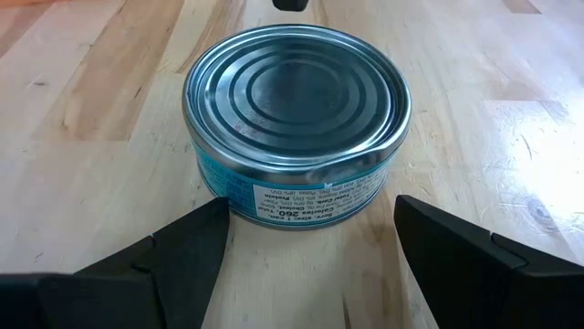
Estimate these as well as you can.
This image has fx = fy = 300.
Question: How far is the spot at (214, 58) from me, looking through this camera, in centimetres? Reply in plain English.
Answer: Looking through the camera, the spot at (214, 58) is about 11.3 centimetres away.

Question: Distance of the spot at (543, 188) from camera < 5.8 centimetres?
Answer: No.

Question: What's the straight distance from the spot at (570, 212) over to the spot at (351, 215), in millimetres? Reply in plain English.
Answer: The estimated distance from the spot at (351, 215) to the spot at (570, 212) is 91 millimetres.

